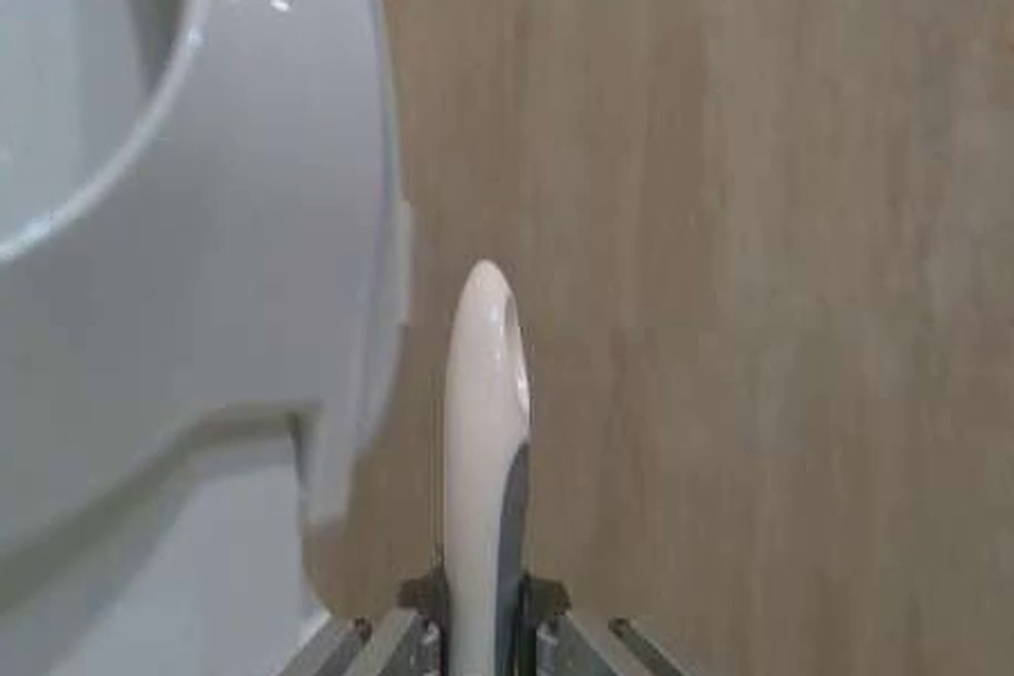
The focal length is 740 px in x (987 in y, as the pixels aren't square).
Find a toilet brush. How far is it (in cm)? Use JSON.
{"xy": [485, 476], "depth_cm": 18.4}
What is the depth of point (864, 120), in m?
0.45
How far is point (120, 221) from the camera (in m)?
0.21
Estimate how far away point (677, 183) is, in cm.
52.2
